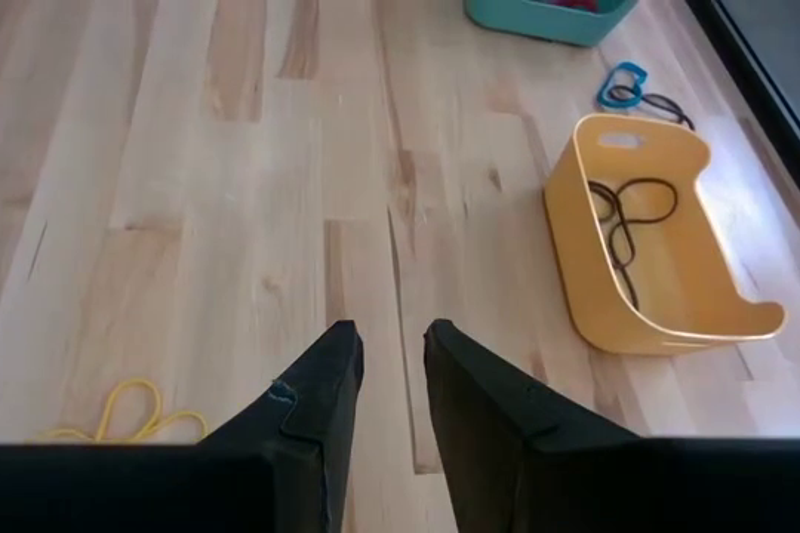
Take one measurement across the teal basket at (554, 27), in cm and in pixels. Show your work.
Real span ≈ 12.2 cm
Edge pixels: (476, 22), (617, 22)
Span in the image = 617 - 476 = 141 px
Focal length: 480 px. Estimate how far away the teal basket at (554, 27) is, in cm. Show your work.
Depth = focal length × real span / span in the image = 480 × 12.2 / 141 = 41.5 cm
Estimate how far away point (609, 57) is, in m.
0.448
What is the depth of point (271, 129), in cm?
34.3
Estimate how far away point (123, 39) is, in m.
0.363
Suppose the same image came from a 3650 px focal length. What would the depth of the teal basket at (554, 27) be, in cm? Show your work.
Depth = focal length × real span / span in the image = 3650 × 12.2 / 141 = 315.8 cm
